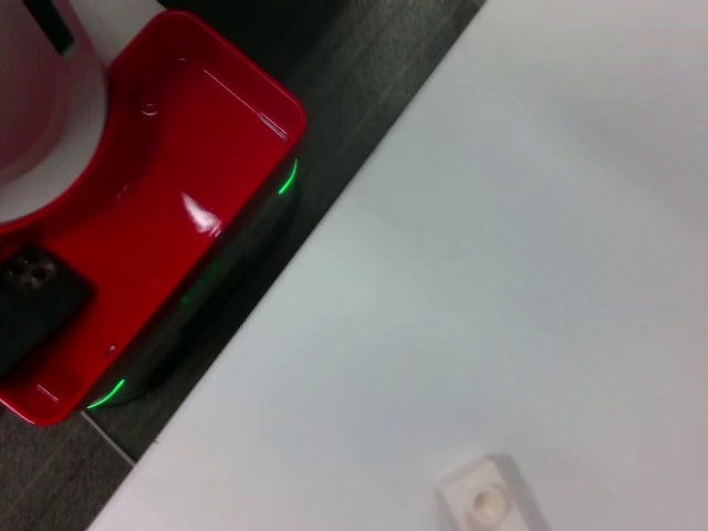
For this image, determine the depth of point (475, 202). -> 7.6 inches
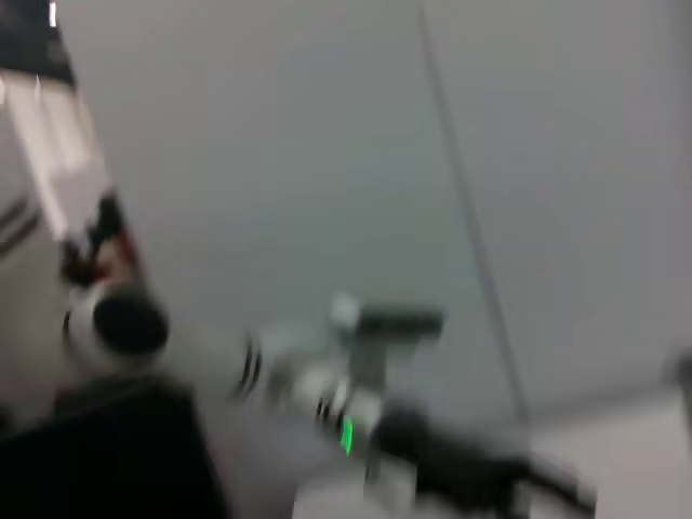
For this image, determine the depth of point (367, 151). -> 31.1 inches
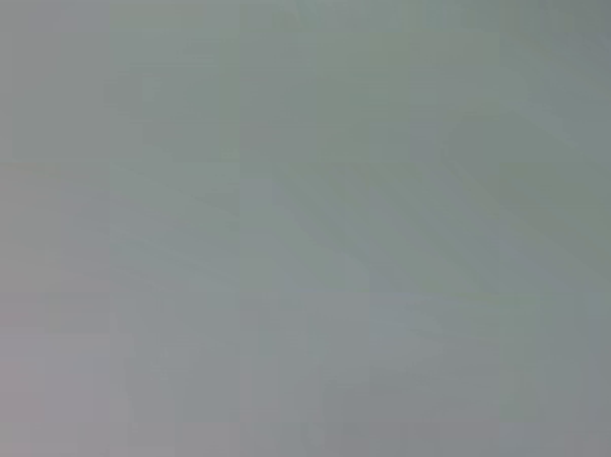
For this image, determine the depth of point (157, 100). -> 9.3 inches
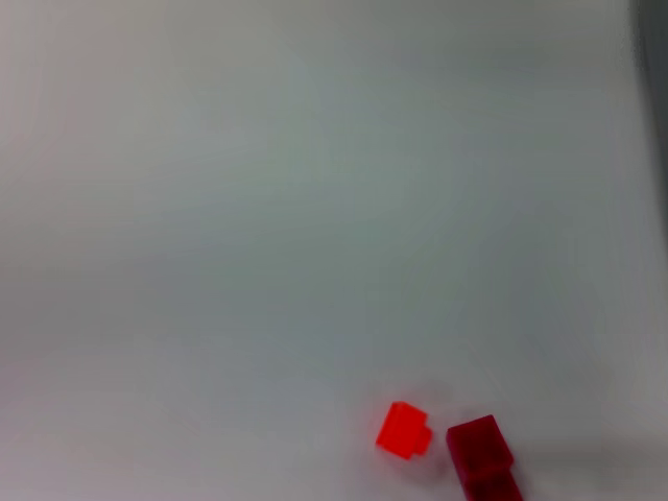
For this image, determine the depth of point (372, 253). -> 9.0 inches
